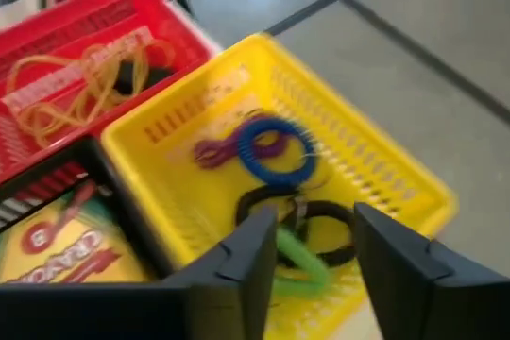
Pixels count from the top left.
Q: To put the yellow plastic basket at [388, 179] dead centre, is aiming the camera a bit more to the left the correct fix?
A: No
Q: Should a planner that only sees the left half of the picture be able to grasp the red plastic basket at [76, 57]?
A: Yes
